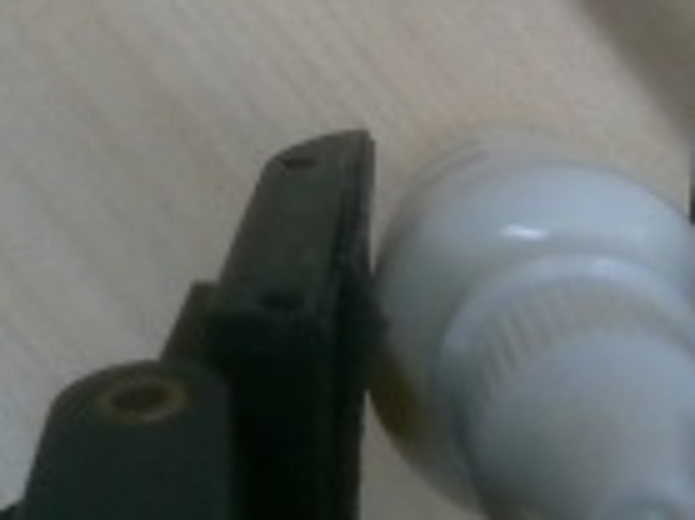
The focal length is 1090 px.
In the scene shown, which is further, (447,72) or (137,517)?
(447,72)

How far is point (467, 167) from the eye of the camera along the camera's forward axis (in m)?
0.095

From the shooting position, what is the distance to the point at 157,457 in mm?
67

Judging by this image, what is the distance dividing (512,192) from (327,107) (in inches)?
1.94

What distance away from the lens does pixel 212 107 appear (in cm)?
13.4

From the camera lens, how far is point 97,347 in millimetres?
140

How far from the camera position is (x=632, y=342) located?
0.074m

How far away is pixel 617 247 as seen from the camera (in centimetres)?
8.5

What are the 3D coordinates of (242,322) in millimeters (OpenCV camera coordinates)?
(-7, 4, 75)

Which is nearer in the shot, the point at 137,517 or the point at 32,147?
the point at 137,517

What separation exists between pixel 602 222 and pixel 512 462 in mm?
22

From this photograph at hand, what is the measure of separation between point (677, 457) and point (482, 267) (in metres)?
0.022

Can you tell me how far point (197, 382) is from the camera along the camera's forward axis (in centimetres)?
7.4

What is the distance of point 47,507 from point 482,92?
8.5cm

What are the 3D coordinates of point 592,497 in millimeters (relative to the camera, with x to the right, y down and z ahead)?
(15, 15, 69)

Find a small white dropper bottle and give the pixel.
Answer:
[547,382]

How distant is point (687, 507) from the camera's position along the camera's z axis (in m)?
0.068
